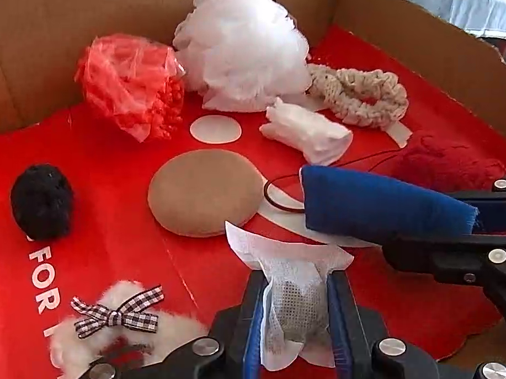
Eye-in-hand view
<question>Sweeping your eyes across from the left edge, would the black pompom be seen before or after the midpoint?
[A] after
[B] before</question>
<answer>[B] before</answer>
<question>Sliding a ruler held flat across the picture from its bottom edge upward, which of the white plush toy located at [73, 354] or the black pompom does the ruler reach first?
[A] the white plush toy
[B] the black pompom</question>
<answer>[A] the white plush toy</answer>
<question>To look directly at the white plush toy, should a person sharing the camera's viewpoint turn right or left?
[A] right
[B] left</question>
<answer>[B] left</answer>
